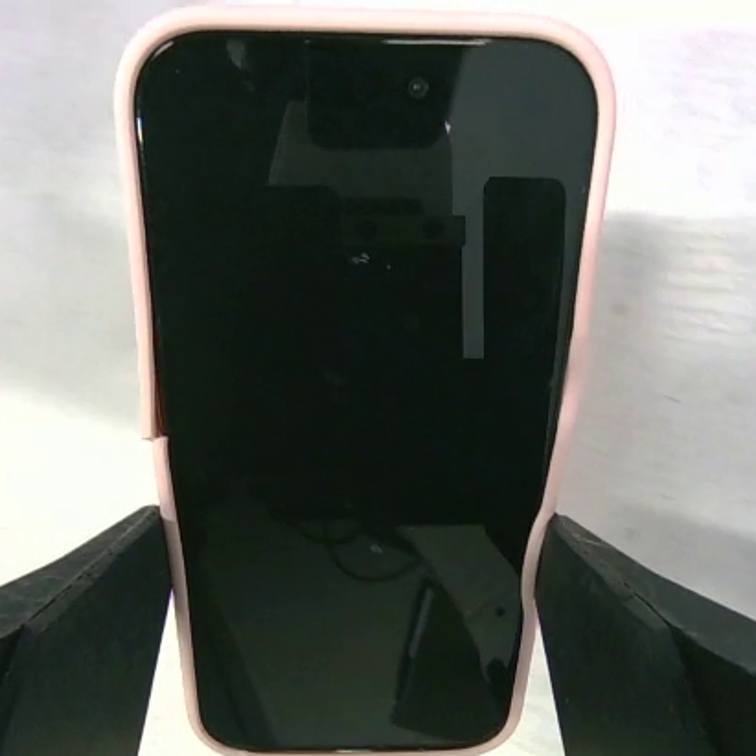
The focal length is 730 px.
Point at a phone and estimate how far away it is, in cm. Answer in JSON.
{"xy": [366, 192], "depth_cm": 11.4}
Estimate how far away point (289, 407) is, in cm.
12.7
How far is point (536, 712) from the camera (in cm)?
22.2
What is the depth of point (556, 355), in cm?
12.5
